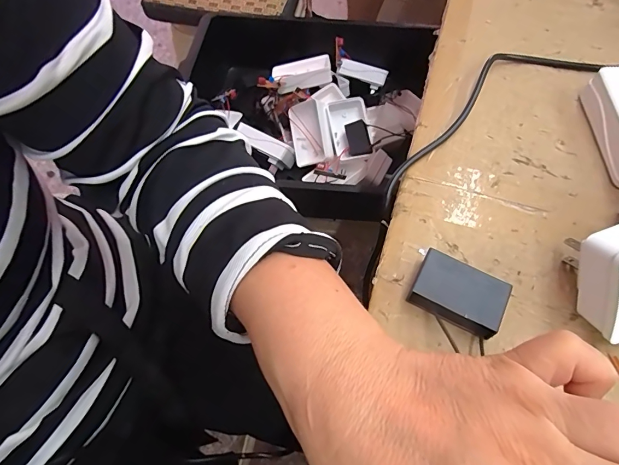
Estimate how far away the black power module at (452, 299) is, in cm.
21.5
